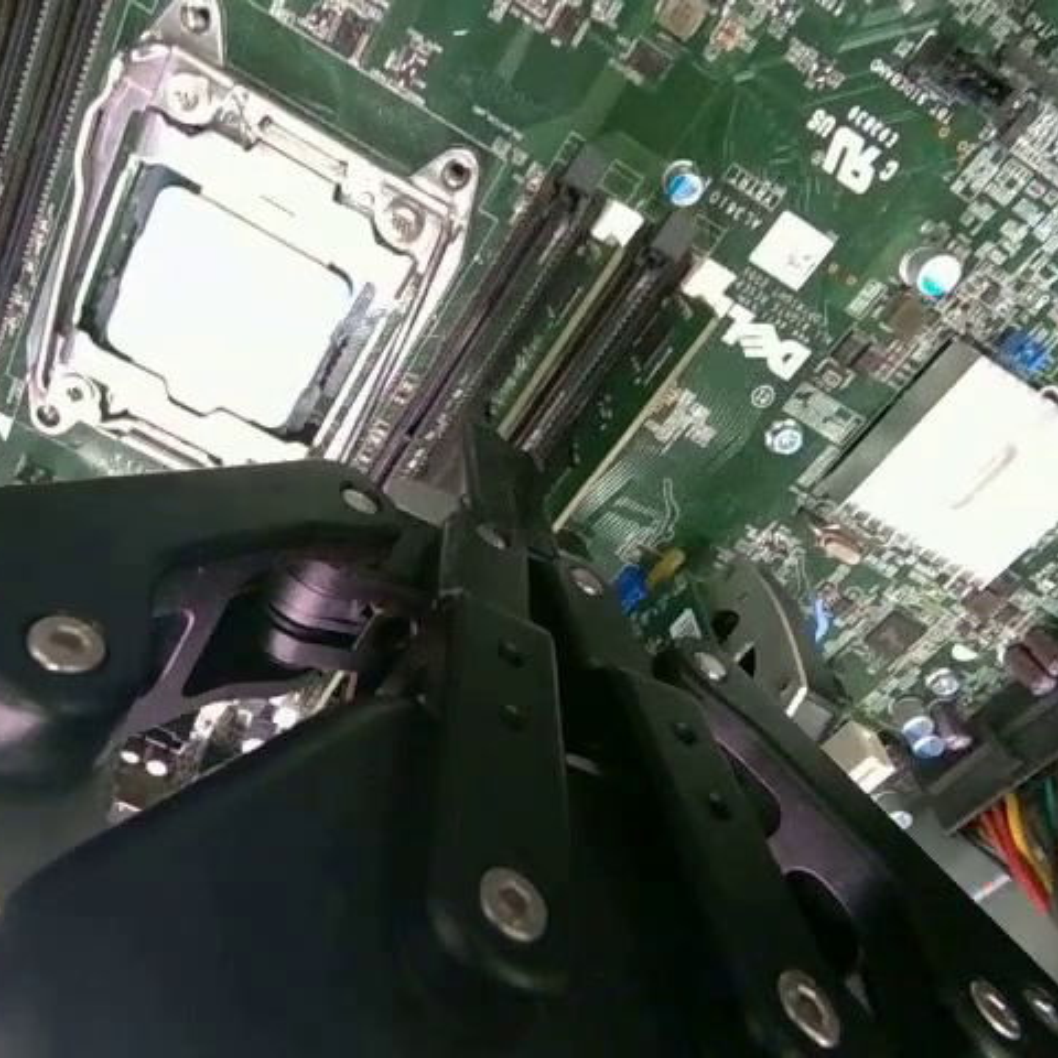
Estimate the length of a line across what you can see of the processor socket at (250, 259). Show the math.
True size ≈ 7.7 cm
Edges: (71, 211), (433, 309)
Size in pixels = √((433 − 71)² + (309 − 211)²) = 375 px
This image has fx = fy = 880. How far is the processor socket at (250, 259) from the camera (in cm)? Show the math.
Depth = focal length × true size ÷ size in pixels = 880 × 7.7 ÷ 375 = 18.1 cm
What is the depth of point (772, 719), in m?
0.119
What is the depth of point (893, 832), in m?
0.105
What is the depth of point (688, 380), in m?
0.192
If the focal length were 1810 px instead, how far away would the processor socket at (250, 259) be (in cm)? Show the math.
Depth = focal length × true size ÷ size in pixels = 1810 × 7.7 ÷ 375 = 37.2 cm
